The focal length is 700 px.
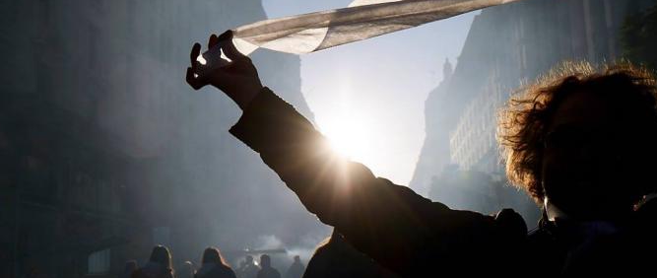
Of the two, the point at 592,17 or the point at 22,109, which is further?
the point at 592,17

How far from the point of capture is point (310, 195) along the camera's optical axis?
53.9 inches

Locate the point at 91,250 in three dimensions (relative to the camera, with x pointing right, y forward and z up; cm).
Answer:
(-755, 2331, -360)

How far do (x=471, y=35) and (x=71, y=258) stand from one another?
6092cm

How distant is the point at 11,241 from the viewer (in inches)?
891

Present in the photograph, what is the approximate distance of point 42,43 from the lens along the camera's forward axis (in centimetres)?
2608

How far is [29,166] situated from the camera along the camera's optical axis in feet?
80.0

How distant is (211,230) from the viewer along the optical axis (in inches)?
1953

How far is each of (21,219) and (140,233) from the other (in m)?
12.1

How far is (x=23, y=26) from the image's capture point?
981 inches

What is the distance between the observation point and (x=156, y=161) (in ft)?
127

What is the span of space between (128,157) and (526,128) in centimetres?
3350

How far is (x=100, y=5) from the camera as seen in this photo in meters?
31.9

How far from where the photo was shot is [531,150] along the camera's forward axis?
5.88 ft

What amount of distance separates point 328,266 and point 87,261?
2458 centimetres

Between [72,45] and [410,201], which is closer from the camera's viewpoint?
[410,201]

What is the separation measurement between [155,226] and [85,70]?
419 inches

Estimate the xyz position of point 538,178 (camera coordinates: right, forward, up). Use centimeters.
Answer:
(55, 179, -10)

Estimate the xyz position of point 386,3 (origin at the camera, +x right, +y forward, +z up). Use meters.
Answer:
(0.16, 1.84, 0.36)

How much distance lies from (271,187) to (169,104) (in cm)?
3276

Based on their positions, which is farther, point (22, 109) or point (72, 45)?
point (72, 45)

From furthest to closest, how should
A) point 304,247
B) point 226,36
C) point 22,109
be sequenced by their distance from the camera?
1. point 304,247
2. point 22,109
3. point 226,36

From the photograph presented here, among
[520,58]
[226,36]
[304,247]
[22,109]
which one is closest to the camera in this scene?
[226,36]
